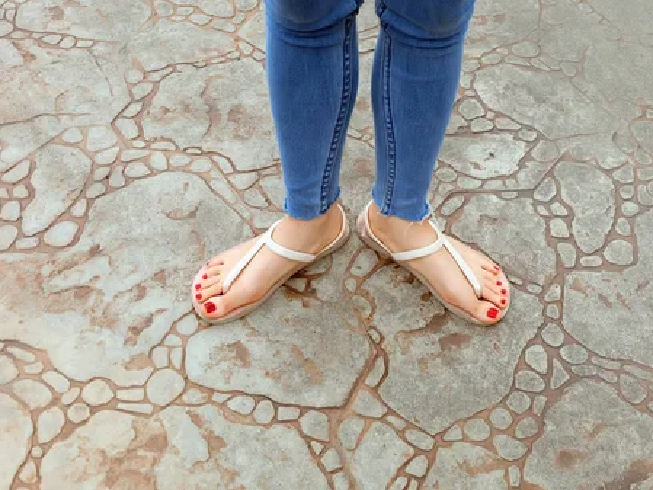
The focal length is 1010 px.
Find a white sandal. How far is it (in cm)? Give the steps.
Position in the image: (278, 252)
Endpoints: (195, 311), (346, 221)
Span in the image = √((346 − 195)² + (311 − 221)²) = 176 px
True span ≈ 22.0 cm
Depth = focal length × true span / span in the image = 1010 × 22.0 / 176 = 126.2 cm
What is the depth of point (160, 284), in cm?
130.2
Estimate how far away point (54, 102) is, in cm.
149.8
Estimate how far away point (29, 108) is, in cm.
148.8
